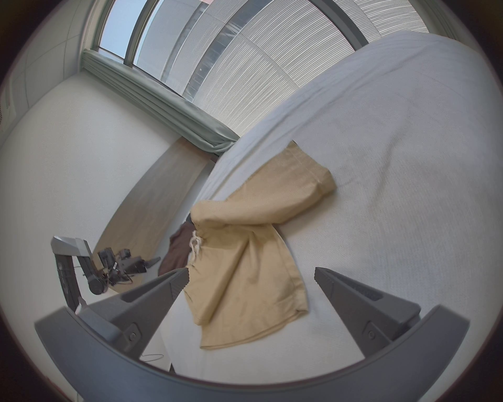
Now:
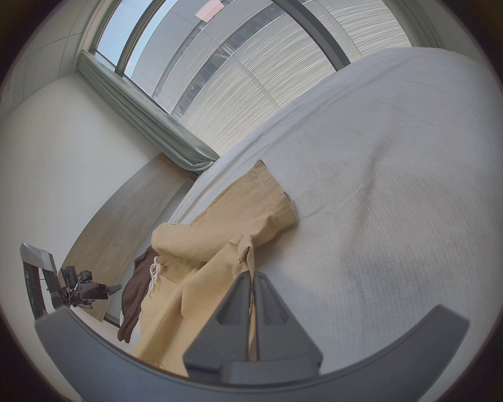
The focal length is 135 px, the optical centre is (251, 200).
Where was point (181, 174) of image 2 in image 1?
[202, 155]
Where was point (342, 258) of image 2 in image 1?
[369, 211]
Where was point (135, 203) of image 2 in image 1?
[161, 186]
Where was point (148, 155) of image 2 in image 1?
[169, 140]
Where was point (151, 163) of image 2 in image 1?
[172, 148]
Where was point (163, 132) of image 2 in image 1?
[182, 117]
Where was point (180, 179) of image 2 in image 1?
[202, 161]
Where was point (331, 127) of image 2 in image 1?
[357, 114]
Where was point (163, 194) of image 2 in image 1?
[187, 176]
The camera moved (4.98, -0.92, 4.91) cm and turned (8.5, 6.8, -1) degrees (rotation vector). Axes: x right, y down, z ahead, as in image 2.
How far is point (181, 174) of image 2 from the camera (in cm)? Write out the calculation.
In image 1: (202, 155)
Lens distortion: too large to triangulate
Depth: about 125.0 cm
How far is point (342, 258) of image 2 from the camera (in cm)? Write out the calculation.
In image 1: (369, 211)
Lens distortion: too large to triangulate
Depth: about 8.0 cm
